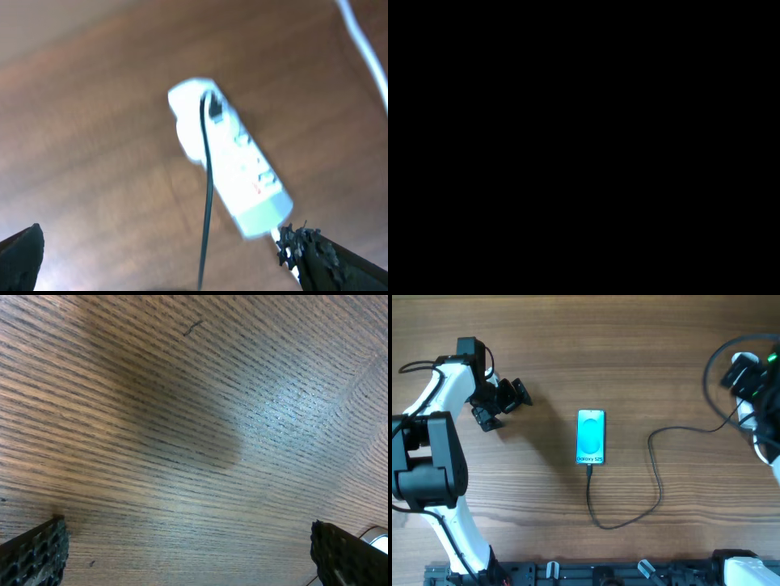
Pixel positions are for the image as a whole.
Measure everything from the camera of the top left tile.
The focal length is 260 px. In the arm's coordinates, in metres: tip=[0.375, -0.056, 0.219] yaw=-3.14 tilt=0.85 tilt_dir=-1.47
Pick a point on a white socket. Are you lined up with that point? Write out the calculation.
White socket: pixel (229, 166)
Where the gripper would land, going straight down: (192, 254)
Error right in the image ≈ 0.046 m
Error up in the image ≈ 0.094 m
Image right, in the arm's axes = (cos(yaw), sin(yaw)) = (cos(-3.14), sin(-3.14)) = (-1.000, -0.002)
Image up, in the arm's axes = (-sin(yaw), cos(yaw)) = (0.002, -1.000)
Move = error right × image right + error up × image up = 0.046 × (-1.000, -0.002) + 0.094 × (0.002, -1.000) = (-0.046, -0.094) m
Goal = tip + move = (0.375, -0.056) + (-0.046, -0.094) = (0.329, -0.150) m
Length of the move = √((-0.046)² + (-0.094)²) = 0.105 m
Lined up (within 0.02 m)? 0.105 ≥ 0.02, so no
